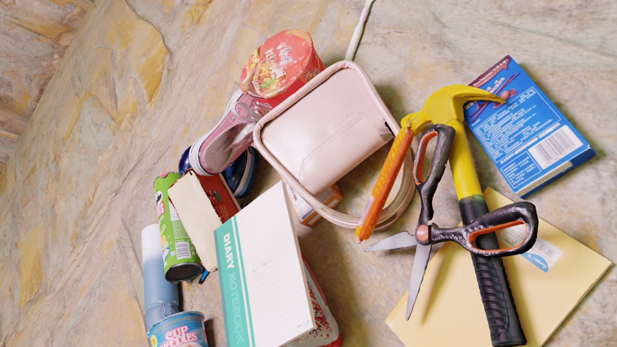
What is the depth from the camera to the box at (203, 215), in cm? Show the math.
Edges: (173, 183), (217, 270)
Physical size across the line of sight ~ 16.4 cm
Apparent size = sqrt((217 - 173)**2 + (270 - 183)**2) = 97 px
Focal length ~ 440 px
Distance from the camera = focal length * physical size / apparent size = 440 * 16.4 / 97 = 74.4 cm
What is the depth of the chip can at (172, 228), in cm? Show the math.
Edges: (168, 172), (185, 281)
Physical size across the line of sight ~ 22.1 cm
Apparent size = sqrt((185 - 168)**2 + (281 - 172)**2) = 110 px
Distance from the camera = focal length * physical size / apparent size = 440 * 22.1 / 110 = 88.4 cm
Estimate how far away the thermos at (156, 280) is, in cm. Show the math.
Edges: (157, 223), (162, 318)
Physical size across the line of sight ~ 18.7 cm
Apparent size = sqrt((162 - 157)**2 + (318 - 223)**2) = 95 px
Distance from the camera = focal length * physical size / apparent size = 440 * 18.7 / 95 = 86.6 cm
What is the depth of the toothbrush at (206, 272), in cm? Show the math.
Edges: (247, 198), (198, 282)
Physical size across the line of sight ~ 17.8 cm
Apparent size = sqrt((247 - 198)**2 + (282 - 198)**2) = 97 px
Distance from the camera = focal length * physical size / apparent size = 440 * 17.8 / 97 = 80.7 cm
